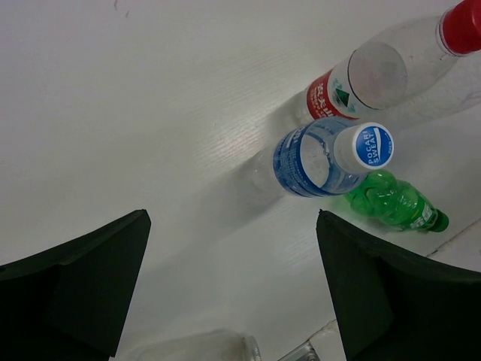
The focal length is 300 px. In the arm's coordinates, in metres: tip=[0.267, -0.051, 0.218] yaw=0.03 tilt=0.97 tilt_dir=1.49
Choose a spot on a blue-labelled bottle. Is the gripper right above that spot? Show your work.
Blue-labelled bottle: at (326, 157)
Where the gripper would land: (209, 212)
Offset right in the image ~ 0.073 m
Offset up in the image ~ 0.039 m
Image right, in the arm's axes = (cos(yaw), sin(yaw)) = (cos(0.03), sin(0.03)) = (1.000, 0.030)
Image up, in the arm's axes = (-sin(yaw), cos(yaw)) = (-0.030, 1.000)
Move = offset right * image right + offset up * image up = 0.073 * (1.000, 0.030) + 0.039 * (-0.030, 1.000) = (0.072, 0.041) m
Goal = tip + move = (0.267, -0.051) + (0.072, 0.041) = (0.339, -0.010) m
Length of the move = sqrt(0.072**2 + 0.041**2) = 0.083 m
Lined up (within 0.02 m)? 0.083 >= 0.02, so no
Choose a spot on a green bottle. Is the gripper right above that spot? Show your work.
Green bottle: at (385, 198)
Where the gripper would land: (209, 212)
Offset right in the image ~ 0.201 m
Offset up in the image ~ 0.013 m
Image right, in the arm's axes = (cos(yaw), sin(yaw)) = (cos(0.03), sin(0.03)) = (1.000, 0.030)
Image up, in the arm's axes = (-sin(yaw), cos(yaw)) = (-0.030, 1.000)
Move = offset right * image right + offset up * image up = 0.201 * (1.000, 0.030) + 0.013 * (-0.030, 1.000) = (0.201, 0.019) m
Goal = tip + move = (0.267, -0.051) + (0.201, 0.019) = (0.468, -0.032) m
Length of the move = sqrt(0.201**2 + 0.019**2) = 0.202 m
Lined up (within 0.02 m)? 0.202 >= 0.02, so no
